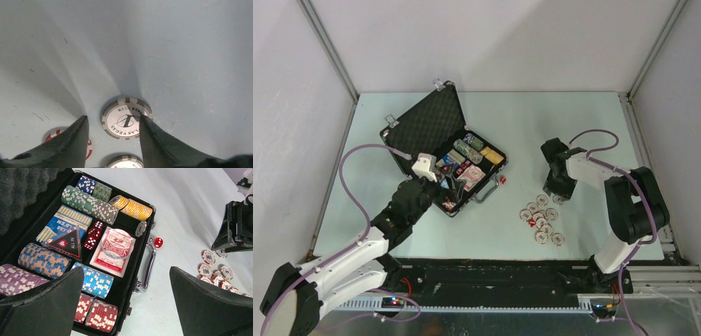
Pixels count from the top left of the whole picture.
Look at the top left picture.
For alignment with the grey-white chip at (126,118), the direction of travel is right.
